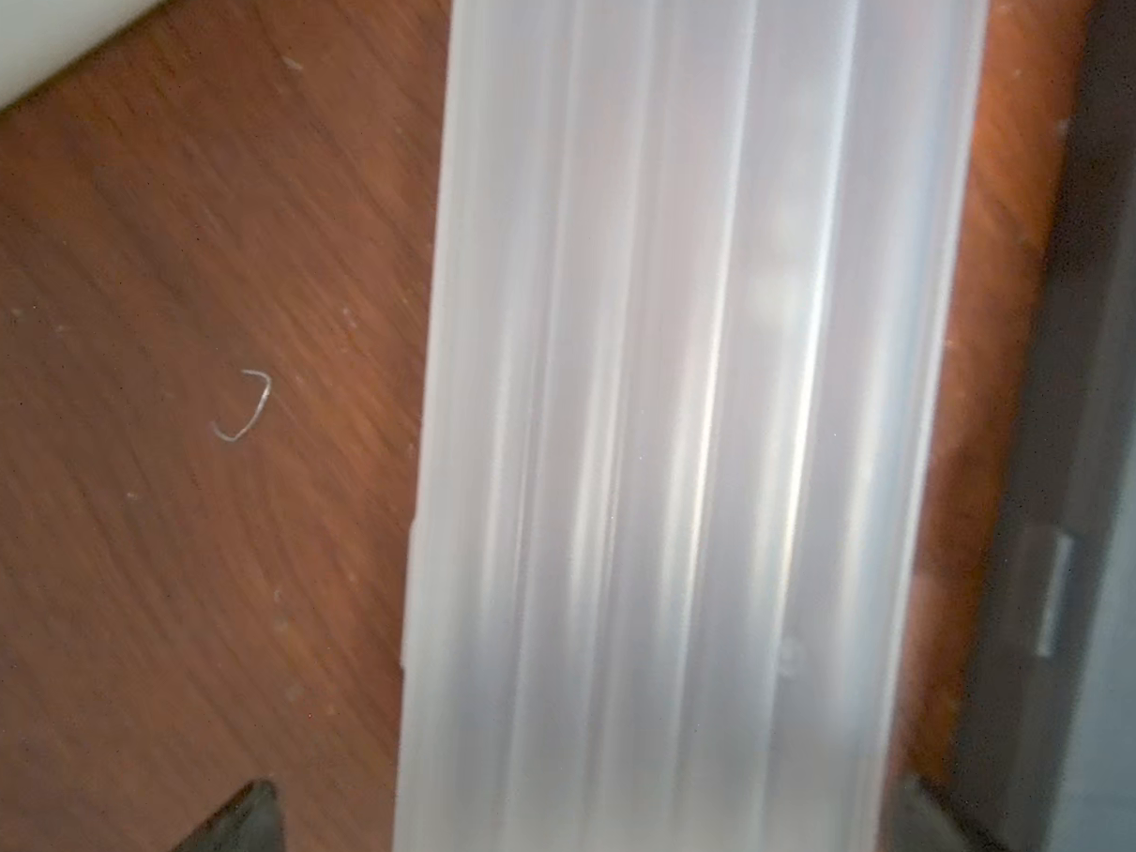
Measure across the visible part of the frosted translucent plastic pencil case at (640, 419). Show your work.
True size ~ 8.8 cm
Opposite edges: (425, 403), (929, 442)
Size in pixels = sqrt((929 - 425)**2 + (442 - 403)**2) = 506 px
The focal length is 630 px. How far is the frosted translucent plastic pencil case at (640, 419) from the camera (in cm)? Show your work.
Distance = focal length * true size / size in pixels = 630 * 8.8 / 506 = 11.0 cm
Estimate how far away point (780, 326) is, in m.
0.106
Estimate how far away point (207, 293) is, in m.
0.115
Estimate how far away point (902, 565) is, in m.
0.110
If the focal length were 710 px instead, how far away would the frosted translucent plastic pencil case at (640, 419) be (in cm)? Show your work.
Distance = focal length * true size / size in pixels = 710 * 8.8 / 506 = 12.3 cm
